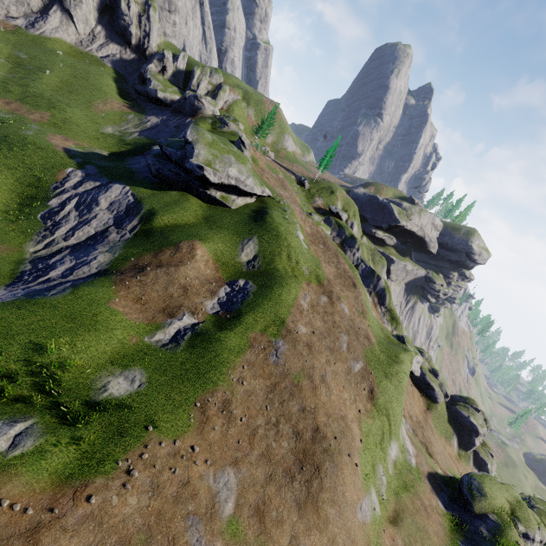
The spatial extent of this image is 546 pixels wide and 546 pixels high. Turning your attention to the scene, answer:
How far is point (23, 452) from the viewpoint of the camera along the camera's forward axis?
11.2 m

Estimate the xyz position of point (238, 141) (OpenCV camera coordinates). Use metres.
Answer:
(-5.63, -21.50, 45.28)

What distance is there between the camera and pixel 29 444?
38.0 ft

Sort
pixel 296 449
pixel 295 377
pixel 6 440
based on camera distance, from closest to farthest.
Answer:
1. pixel 6 440
2. pixel 296 449
3. pixel 295 377

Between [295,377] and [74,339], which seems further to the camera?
[295,377]

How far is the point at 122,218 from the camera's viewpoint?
2996 cm

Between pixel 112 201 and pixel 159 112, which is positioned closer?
pixel 112 201

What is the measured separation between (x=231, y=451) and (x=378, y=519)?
11201 mm

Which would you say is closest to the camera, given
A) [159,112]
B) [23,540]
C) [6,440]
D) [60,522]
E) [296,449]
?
[23,540]

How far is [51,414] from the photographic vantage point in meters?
13.5

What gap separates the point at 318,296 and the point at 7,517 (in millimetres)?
26308

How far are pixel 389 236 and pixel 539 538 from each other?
53925 mm

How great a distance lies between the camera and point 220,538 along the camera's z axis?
1204 centimetres

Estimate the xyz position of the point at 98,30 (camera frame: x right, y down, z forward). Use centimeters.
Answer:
(-3594, -4988, 5704)

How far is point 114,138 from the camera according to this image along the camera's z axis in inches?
1777

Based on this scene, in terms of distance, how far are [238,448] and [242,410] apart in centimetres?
212

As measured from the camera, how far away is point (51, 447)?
38.7 ft

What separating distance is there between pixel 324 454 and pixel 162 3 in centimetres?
10508

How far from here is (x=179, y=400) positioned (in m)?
16.2

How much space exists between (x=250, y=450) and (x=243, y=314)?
1031 cm

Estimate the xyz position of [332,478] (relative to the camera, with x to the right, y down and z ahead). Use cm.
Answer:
(350, 1205, 1619)

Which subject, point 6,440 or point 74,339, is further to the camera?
point 74,339

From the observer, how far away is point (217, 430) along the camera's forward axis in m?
15.8
